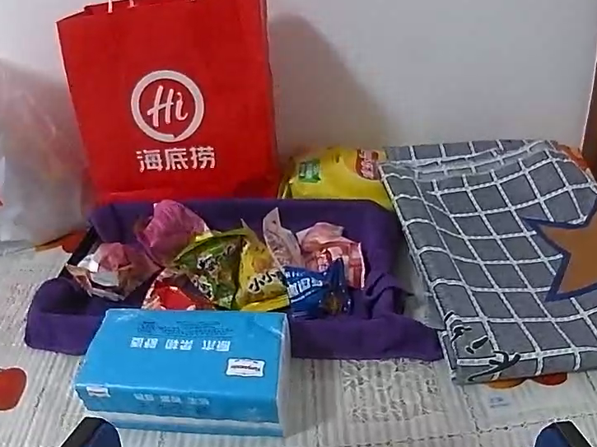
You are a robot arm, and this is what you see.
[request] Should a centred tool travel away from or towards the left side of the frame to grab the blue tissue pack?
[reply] towards
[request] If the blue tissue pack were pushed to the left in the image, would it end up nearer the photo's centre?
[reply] no
